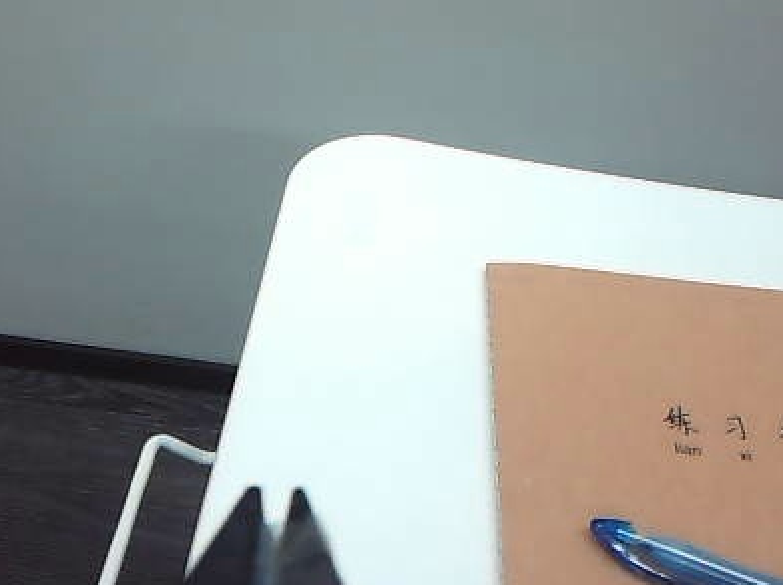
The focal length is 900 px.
**Question:** left or right for the pen
A: left
B: right
**Answer:** B

**Question:** In the gripper's frame, what's the up/down move from the current aim to the pen?
A: down 18.0 cm
B: up 18.0 cm
**Answer:** A

**Question:** From this vantage point, how far off is the pen?
A: 29.6 cm
B: 17.9 cm
C: 49.1 cm
D: 10.8 cm
**Answer:** A

